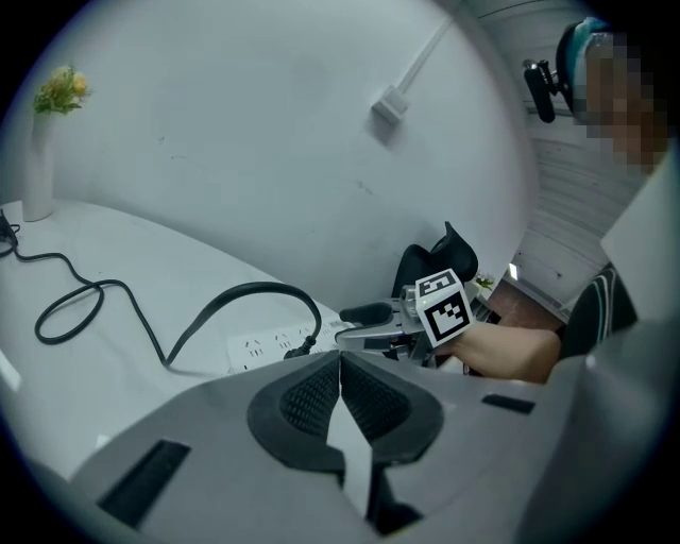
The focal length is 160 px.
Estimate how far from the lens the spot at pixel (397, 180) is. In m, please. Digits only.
0.480
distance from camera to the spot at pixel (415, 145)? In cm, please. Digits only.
43.6
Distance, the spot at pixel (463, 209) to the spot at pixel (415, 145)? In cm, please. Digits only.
43.5
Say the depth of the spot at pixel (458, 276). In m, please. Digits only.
0.650
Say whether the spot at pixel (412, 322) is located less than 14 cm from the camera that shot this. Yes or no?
No.
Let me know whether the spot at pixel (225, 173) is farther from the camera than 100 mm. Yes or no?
Yes.
